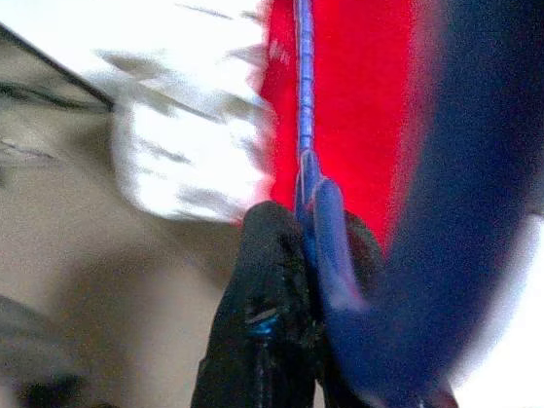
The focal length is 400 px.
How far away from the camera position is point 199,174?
0.311m

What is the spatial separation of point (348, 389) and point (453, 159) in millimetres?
42

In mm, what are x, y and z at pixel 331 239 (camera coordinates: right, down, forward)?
(11, 6, 71)

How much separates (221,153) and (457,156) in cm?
26.4

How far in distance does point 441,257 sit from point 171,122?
0.308 meters

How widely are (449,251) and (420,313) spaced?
1.2 cm

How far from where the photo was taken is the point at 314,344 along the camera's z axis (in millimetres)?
64

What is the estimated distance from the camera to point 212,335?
2.39 inches

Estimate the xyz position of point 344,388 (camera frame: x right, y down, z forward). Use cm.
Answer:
(1.2, 3.0, 6.3)

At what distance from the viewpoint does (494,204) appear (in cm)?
6.4

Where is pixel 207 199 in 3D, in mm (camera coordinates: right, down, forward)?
(-51, -4, 313)

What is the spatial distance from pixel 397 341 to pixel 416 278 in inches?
0.45

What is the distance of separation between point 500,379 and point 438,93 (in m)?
0.248

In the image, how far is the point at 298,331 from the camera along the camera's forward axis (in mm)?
62

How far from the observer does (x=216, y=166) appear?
313mm

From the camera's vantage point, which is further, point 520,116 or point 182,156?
point 182,156

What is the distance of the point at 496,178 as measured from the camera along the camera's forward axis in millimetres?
64

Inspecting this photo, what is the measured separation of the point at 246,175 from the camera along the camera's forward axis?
31.1 cm

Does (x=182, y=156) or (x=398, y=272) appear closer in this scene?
(x=398, y=272)

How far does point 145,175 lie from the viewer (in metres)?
0.352

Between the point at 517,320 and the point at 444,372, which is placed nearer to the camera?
the point at 444,372
